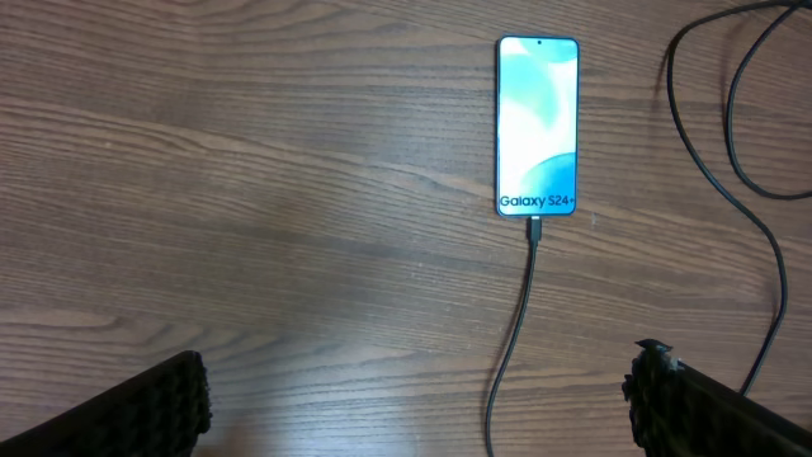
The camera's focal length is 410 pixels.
Input: How far must the end effector travel sideways and vertically to aim directly at the phone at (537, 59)?
Output: Right 11.5 centimetres / up 4.8 centimetres.
Input: In the approach direction, what's the distance between the fingertips and the phone?
Output: 31.9 centimetres.
